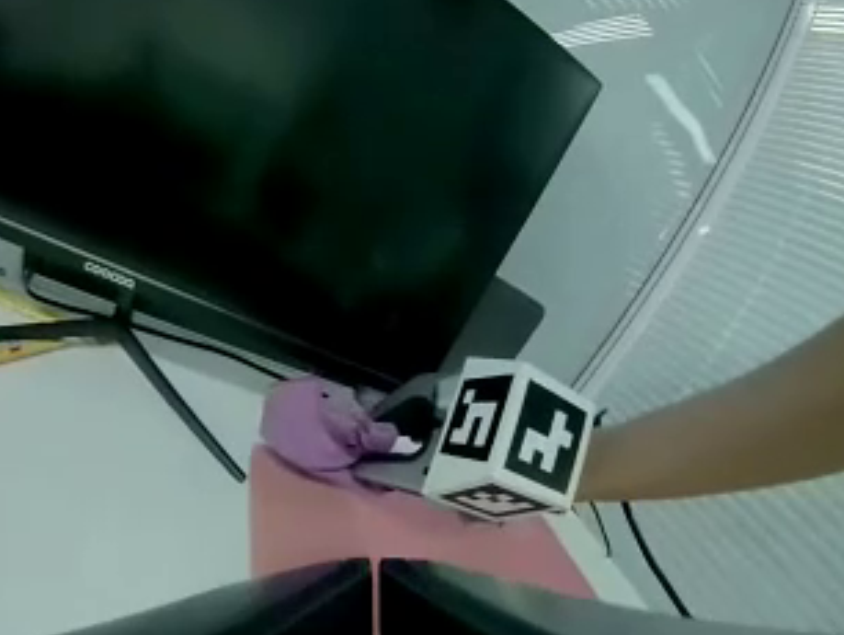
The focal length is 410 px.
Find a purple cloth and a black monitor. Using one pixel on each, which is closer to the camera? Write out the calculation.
Purple cloth: pixel (318, 426), depth ≈ 33.1 cm
Black monitor: pixel (153, 59), depth ≈ 24.3 cm
Comparison: 24.3 < 33.1
Closer to the camera: black monitor
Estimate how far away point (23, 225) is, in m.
0.27
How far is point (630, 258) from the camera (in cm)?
68.0
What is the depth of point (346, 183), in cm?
31.8
